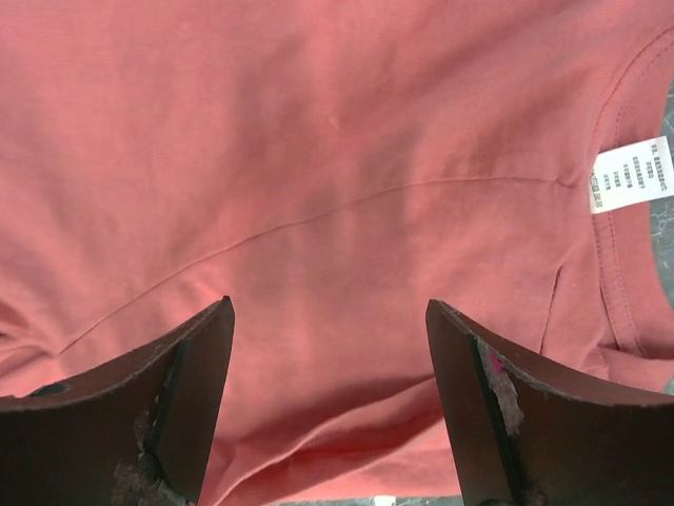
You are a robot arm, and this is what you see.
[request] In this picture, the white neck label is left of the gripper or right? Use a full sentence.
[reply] In the photo, the white neck label is found to the right of the gripper.
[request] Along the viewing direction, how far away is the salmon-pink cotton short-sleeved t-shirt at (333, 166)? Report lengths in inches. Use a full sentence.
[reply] The camera sees the salmon-pink cotton short-sleeved t-shirt at a depth of 6.9 inches.
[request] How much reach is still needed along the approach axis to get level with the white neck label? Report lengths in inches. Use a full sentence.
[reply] The forward offset of the white neck label from the gripper's fingertips along the gripper's axis is 2.5 inches.
